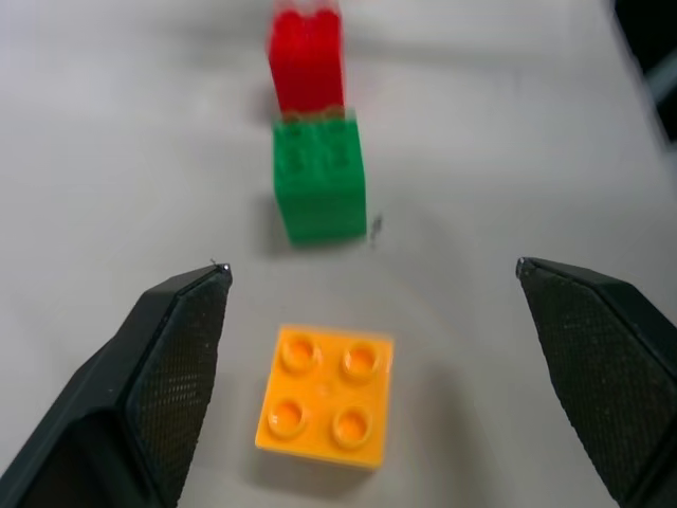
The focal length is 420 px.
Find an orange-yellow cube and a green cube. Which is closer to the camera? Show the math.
Orange-yellow cube: at (325, 402), depth: about 10.2 cm
Green cube: at (318, 169), depth: about 13.7 cm
Compare the depths: 10.2 < 13.7
Closer: orange-yellow cube
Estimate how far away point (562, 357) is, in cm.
8.3
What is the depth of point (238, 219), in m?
0.166
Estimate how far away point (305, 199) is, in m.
0.138
